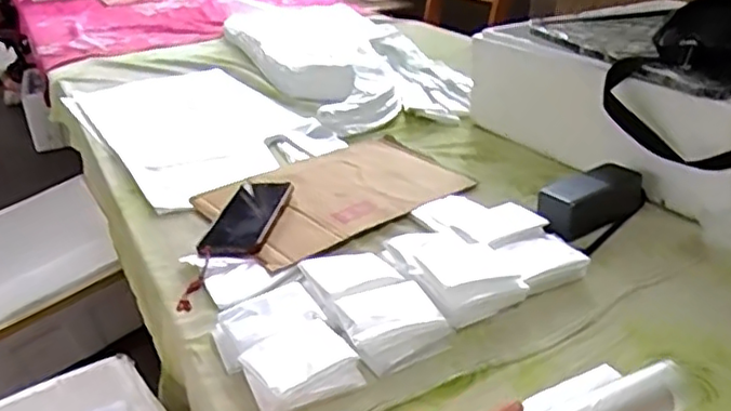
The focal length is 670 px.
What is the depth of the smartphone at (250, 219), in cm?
82.7
